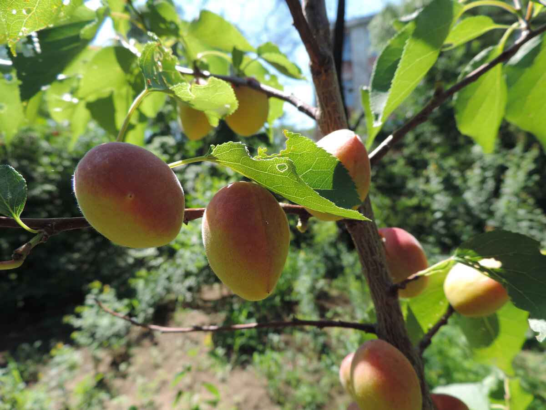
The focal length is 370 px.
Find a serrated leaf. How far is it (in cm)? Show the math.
Location: (275, 177)
Endpoints: (211, 146), (366, 218)
Size in the image = sqrt((366 - 211)^2 + (218 - 146)^2) = 171 px
Real size ≈ 6.2 cm
Distance = focal length * real size / size in the image = 370 * 6.2 / 171 = 13.4 cm
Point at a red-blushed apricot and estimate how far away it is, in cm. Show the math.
Location: (245, 238)
Endpoints: (237, 182), (255, 300)
Size in the image = sqrt((255 - 237)^2 + (300 - 182)^2) = 119 px
Real size ≈ 4.7 cm
Distance = focal length * real size / size in the image = 370 * 4.7 / 119 = 14.6 cm
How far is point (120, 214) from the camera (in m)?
0.132
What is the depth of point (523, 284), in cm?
17.5
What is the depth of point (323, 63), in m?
0.189
